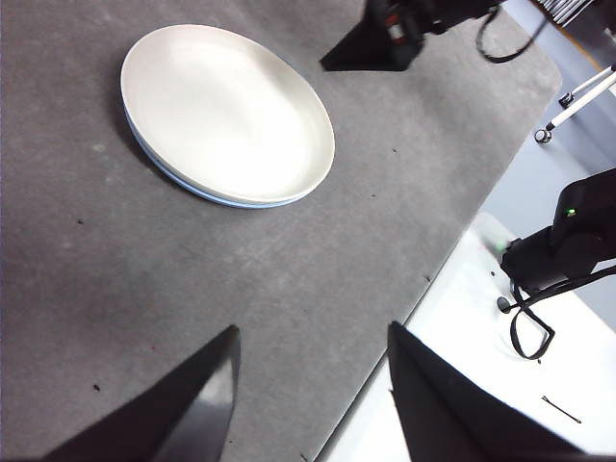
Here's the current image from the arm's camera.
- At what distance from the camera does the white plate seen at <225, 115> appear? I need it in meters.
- It's roughly 0.430 meters from the lens.
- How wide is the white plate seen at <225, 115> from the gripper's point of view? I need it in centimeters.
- Around 20.4 centimeters across.
